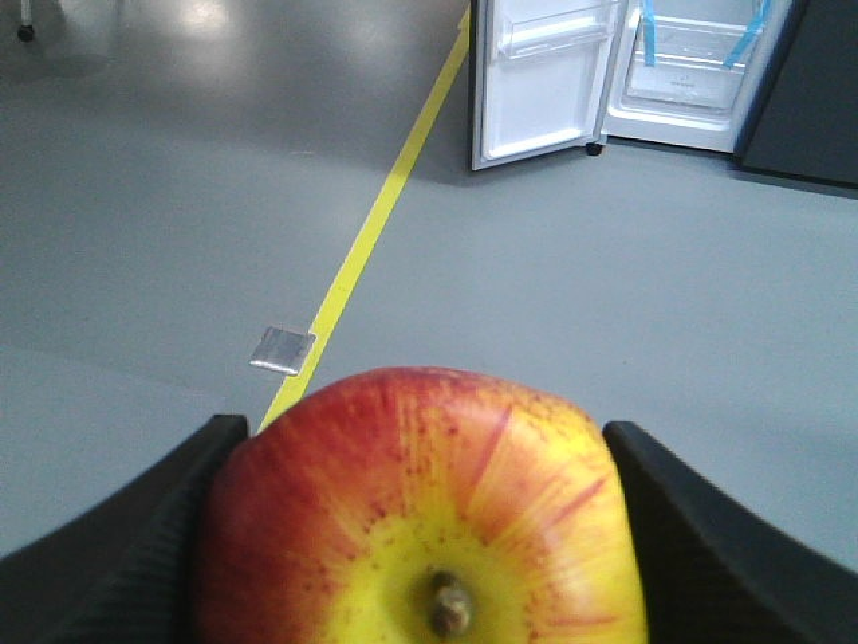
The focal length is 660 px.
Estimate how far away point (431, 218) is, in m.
1.771
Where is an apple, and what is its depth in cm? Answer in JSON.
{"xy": [421, 503], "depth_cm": 9.2}
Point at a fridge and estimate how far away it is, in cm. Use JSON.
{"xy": [567, 73], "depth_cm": 166.2}
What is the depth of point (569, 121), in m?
1.793
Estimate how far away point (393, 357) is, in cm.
148.8
